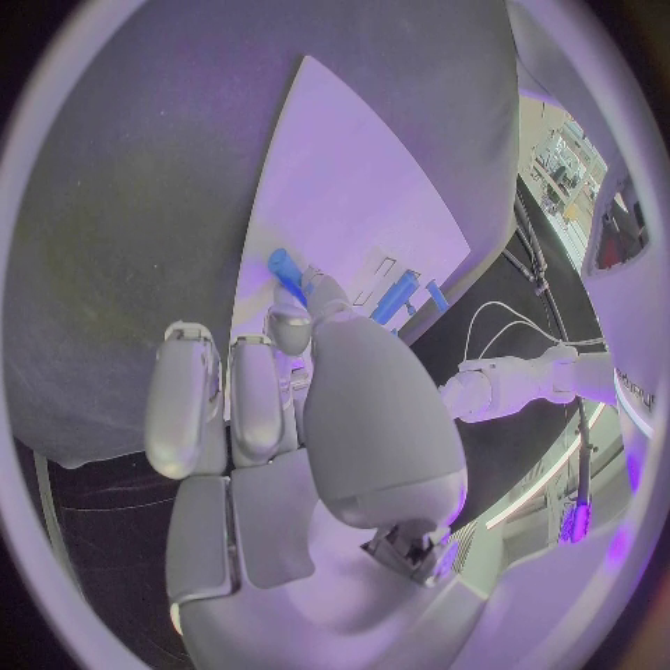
**Do you think the point at (x=291, y=141) or the small blue peg @ (x=285, y=267) is closer to the camera? Use a full sentence.**
Of the point at (x=291, y=141) and the small blue peg @ (x=285, y=267), the one in front from the camera's view is the point at (x=291, y=141).

**Any idea how far the small blue peg @ (x=285, y=267) is from the point at (x=271, y=179)? A rough figure will do. Use a full sentence.**
The straight-line distance between the small blue peg @ (x=285, y=267) and the point at (x=271, y=179) is 44 millimetres.

**Is the point at (x=271, y=179) located more distant from the camera compared to the point at (x=233, y=330)? Reply YES or NO.**
NO.

**Which of the point at (x=299, y=166) or the point at (x=367, y=268) is the shorter distance from the camera? Use a full sentence.**
Between the point at (x=299, y=166) and the point at (x=367, y=268), the one that comes first in depth is the point at (x=299, y=166).

**Based on this photo, what's the distance between the point at (x=299, y=166) and the point at (x=367, y=268)? A rough figure will do. Use a full sentence.**
The distance of the point at (x=299, y=166) from the point at (x=367, y=268) is about 105 millimetres.

**Tell me the distance from the viewpoint to the point at (x=443, y=331). A rough figure will do. Use a full sentence.**
By my estimate, the point at (x=443, y=331) is 711 millimetres from the camera.

**Distance of the point at (x=387, y=275) from camera < 80 millimetres? Reply YES or NO.**
NO.

**How far is the point at (x=291, y=141) to the point at (x=233, y=330)? A rough figure will do. Reply in plain English.**
Straight-line distance, the point at (x=291, y=141) to the point at (x=233, y=330): 119 millimetres.

